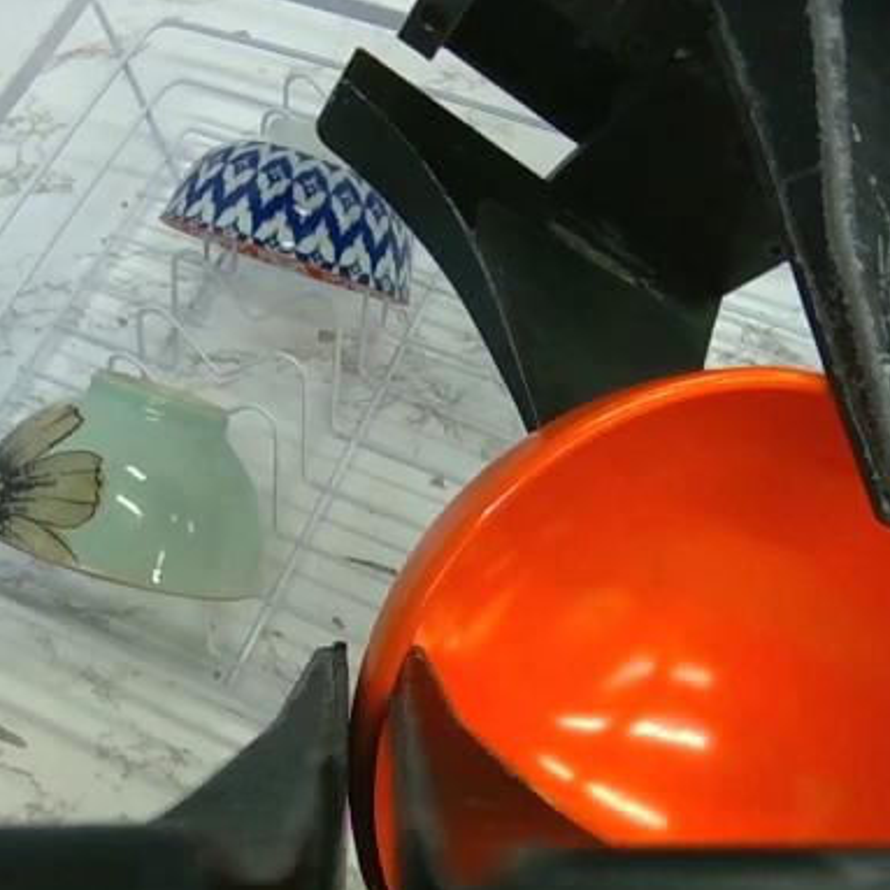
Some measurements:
Cropping away the half of the image without the patterned bowl at [263, 201], which half would be kept, left or right? Format: JSON
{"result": "left"}
Suppose the image is mirrored so that its top and bottom trade places. Is the patterned bowl at [263, 201] then on the left or right side? Format: JSON
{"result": "left"}
